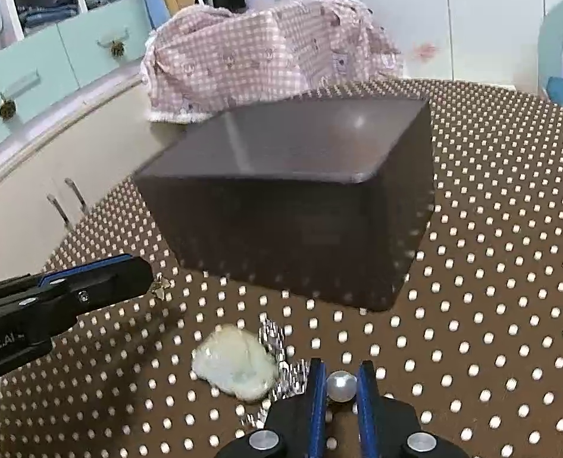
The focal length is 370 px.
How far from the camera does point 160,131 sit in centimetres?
115.5

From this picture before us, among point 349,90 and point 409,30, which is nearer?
point 349,90

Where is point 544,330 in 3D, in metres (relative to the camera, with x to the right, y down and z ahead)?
(0.110, 0.040, 0.122)

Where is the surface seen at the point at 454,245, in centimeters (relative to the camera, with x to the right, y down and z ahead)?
(9.1, 0.7, 17.9)

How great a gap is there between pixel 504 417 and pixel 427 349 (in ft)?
0.14

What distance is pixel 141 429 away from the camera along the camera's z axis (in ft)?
0.47

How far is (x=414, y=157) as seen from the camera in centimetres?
16.1

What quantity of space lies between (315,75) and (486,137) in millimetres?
834

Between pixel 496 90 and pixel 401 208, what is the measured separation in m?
0.32

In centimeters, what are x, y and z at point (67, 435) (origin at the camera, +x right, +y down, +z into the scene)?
(-12.0, 10.1, 14.9)

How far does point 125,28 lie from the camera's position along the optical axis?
1.05 meters

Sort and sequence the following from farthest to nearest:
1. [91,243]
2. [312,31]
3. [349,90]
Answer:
[312,31], [349,90], [91,243]

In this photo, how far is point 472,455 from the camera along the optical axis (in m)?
0.10

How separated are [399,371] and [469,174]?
159 millimetres

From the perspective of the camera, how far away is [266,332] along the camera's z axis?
163mm

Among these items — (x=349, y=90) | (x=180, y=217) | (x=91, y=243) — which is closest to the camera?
(x=180, y=217)

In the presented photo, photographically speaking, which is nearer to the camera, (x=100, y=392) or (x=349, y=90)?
(x=100, y=392)

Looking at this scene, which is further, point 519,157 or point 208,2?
point 208,2

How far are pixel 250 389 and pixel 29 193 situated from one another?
91.6 centimetres

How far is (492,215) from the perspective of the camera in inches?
7.43

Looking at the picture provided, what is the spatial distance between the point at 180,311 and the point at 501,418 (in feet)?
0.56

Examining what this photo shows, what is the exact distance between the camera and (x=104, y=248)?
294 mm

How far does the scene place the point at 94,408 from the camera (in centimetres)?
15.9
